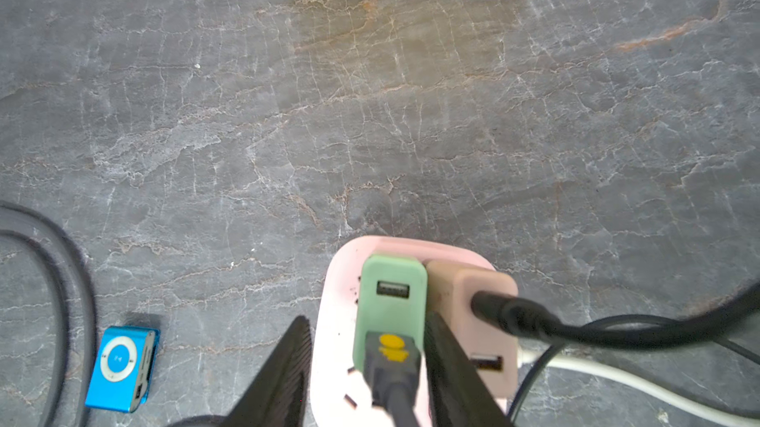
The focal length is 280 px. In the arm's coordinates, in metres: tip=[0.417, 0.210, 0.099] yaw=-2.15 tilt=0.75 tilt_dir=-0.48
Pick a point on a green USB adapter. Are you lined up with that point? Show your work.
Green USB adapter: pixel (390, 303)
Spot straight below the gripper: (363, 334)
Offset right in the picture ≈ 0.009 m
Offset up in the picture ≈ 0.010 m
Picture right, in the arm's axes = (cos(yaw), sin(yaw)) = (cos(-2.15), sin(-2.15)) = (-0.547, -0.837)
Picture up, in the arm's axes = (-sin(yaw), cos(yaw)) = (0.837, -0.547)
Move = offset right × picture right + offset up × picture up = 0.009 × (-0.547, -0.837) + 0.010 × (0.837, -0.547) = (0.003, -0.013) m
New position = tip + move = (0.417, 0.210) + (0.003, -0.013) = (0.420, 0.197) m
Length of the move = √(0.003² + (-0.013)²) = 0.013 m
Lined up (within 0.02 m)? 0.013 < 0.02, so yes
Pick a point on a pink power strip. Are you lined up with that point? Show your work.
Pink power strip: pixel (332, 365)
Spot straight below the gripper: (363, 334)
Offset right in the picture ≈ -0.020 m
Offset up in the picture ≈ -0.024 m
Picture right, in the arm's axes = (cos(yaw), sin(yaw)) = (cos(-2.15), sin(-2.15)) = (-0.547, -0.837)
Picture up, in the arm's axes = (-sin(yaw), cos(yaw)) = (0.837, -0.547)
Move = offset right × picture right + offset up × picture up = -0.020 × (-0.547, -0.837) + (-0.024) × (0.837, -0.547) = (-0.009, 0.030) m
New position = tip + move = (0.417, 0.210) + (-0.009, 0.030) = (0.408, 0.240) m
Length of the move = √((-0.009)² + 0.030²) = 0.031 m
Lined up (within 0.02 m)? 0.031 ≥ 0.02, so no
